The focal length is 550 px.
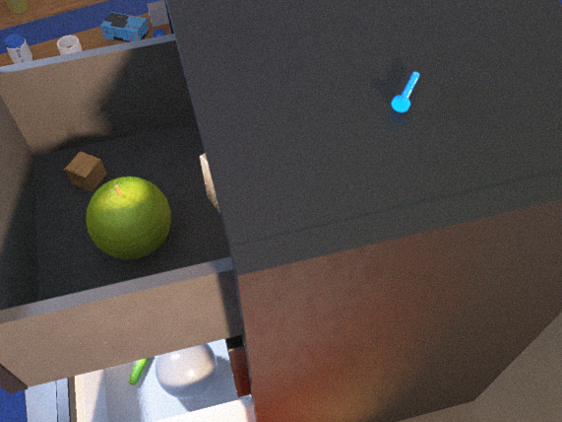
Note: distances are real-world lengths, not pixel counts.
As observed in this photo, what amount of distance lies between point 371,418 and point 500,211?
0.36m

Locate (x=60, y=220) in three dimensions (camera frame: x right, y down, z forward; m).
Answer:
(-0.173, 0.007, 0.426)

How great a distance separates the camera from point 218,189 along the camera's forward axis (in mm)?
284

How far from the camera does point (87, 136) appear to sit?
463 mm

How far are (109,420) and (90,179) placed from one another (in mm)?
300

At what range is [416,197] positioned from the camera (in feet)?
0.92

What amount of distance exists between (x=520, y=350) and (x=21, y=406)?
144.5 centimetres

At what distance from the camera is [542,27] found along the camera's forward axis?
1.166ft

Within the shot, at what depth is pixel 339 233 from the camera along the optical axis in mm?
268

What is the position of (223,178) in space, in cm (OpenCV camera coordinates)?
(-3.0, -1.7, 28.8)

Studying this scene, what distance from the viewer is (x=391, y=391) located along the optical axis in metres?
0.50

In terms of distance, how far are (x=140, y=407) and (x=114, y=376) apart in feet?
0.16

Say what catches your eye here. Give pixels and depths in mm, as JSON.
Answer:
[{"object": "ball", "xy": [186, 371], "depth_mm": 560}, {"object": "bolt", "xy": [403, 100], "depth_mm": 307}, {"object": "plug", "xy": [138, 371], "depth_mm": 612}, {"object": "block", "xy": [86, 171], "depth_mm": 428}]

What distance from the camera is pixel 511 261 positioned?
327 mm

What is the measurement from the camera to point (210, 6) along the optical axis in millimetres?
371
